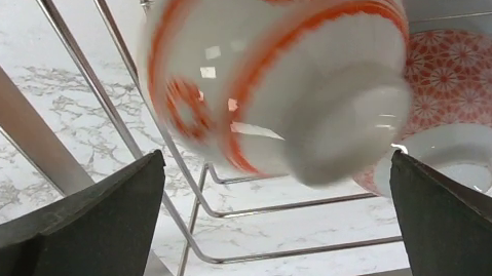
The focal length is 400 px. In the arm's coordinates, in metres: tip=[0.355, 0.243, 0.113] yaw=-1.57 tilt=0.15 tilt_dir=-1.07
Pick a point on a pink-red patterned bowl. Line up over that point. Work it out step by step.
Pink-red patterned bowl: at (461, 132)
Where the gripper would land: (251, 17)
Error right in the image ~ 0.093 m
Error up in the image ~ -0.024 m
Image right, in the arm's axes = (cos(yaw), sin(yaw)) = (cos(-1.57), sin(-1.57)) = (0.001, -1.000)
Image up, in the arm's axes = (-sin(yaw), cos(yaw)) = (1.000, 0.001)
Move = error right * image right + error up * image up = 0.093 * (0.001, -1.000) + (-0.024) * (1.000, 0.001) = (-0.024, -0.093) m
Goal = tip + move = (0.355, 0.243) + (-0.024, -0.093) = (0.331, 0.150) m
Distance to move = sqrt((-0.024)**2 + (-0.093)**2) = 0.096 m
Lined up to begin with (within 0.02 m)? 0.096 >= 0.02, so no
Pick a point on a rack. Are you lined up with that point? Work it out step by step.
Rack: at (46, 153)
Where the gripper would land: (251, 17)
Error right in the image ~ -0.070 m
Error up in the image ~ 0.026 m (measured parallel to the ground, though from here the point appears below the landing spot)
Image right, in the arm's axes = (cos(yaw), sin(yaw)) = (cos(-1.57), sin(-1.57)) = (0.001, -1.000)
Image up, in the arm's axes = (-sin(yaw), cos(yaw)) = (1.000, 0.001)
Move = error right * image right + error up * image up = -0.070 * (0.001, -1.000) + 0.026 * (1.000, 0.001) = (0.026, 0.070) m
Goal = tip + move = (0.355, 0.243) + (0.026, 0.070) = (0.381, 0.313) m
Distance to move = sqrt(0.026**2 + 0.070**2) = 0.075 m
Lined up (within 0.02 m)? 0.075 >= 0.02, so no
